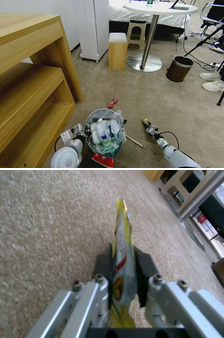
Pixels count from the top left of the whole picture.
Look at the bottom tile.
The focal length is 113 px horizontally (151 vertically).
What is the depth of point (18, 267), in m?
0.084
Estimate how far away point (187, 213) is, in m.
0.948
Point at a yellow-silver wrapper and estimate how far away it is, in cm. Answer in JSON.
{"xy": [122, 230], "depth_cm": 12.0}
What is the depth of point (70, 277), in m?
0.106
